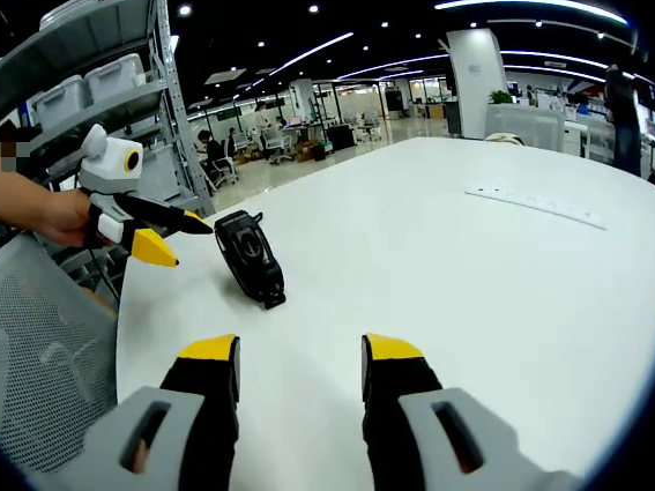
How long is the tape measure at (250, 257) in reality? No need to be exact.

Approx. 11 cm

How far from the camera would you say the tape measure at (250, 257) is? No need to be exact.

Approx. 23 cm

